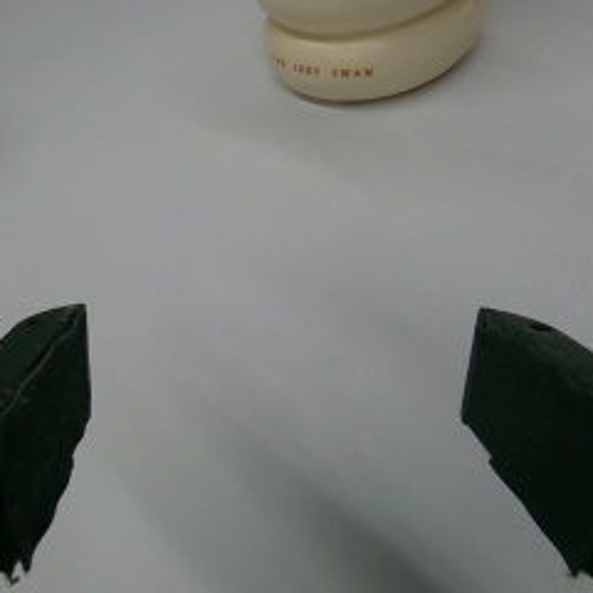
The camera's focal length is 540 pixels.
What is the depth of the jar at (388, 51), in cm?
23.2
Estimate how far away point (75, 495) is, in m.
0.162
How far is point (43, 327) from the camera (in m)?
0.087
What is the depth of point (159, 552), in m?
0.145
